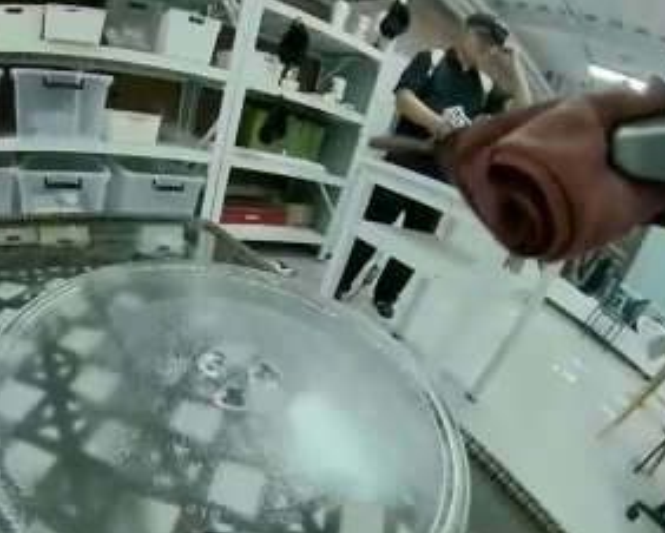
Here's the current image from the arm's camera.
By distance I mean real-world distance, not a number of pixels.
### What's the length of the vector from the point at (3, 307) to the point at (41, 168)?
My estimate is 1.56 meters.

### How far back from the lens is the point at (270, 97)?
It's about 2.08 meters away.

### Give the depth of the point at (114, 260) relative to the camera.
0.29 meters or so.

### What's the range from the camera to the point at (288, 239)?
I'd say 2.49 meters.

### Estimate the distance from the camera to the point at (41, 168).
It's about 1.25 meters away.

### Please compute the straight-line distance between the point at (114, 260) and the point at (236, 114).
I get 1.75 meters.

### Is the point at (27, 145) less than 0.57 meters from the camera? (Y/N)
N

